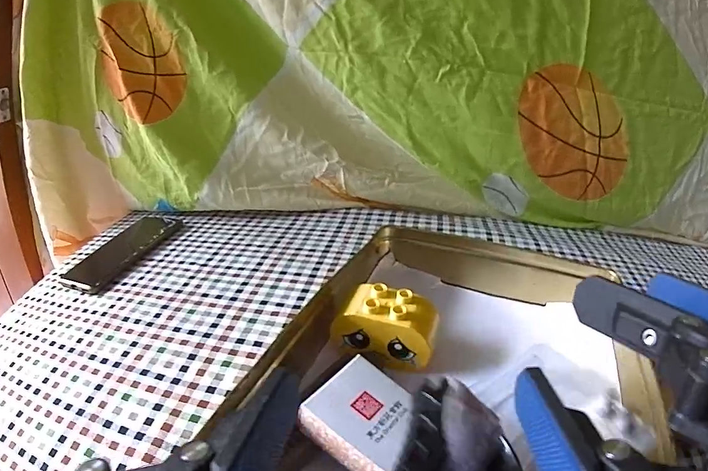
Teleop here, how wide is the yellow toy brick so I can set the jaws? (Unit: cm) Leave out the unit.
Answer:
5.6
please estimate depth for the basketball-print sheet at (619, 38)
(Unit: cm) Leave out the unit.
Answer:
32.4
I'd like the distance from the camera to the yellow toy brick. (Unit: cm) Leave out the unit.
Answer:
21.8
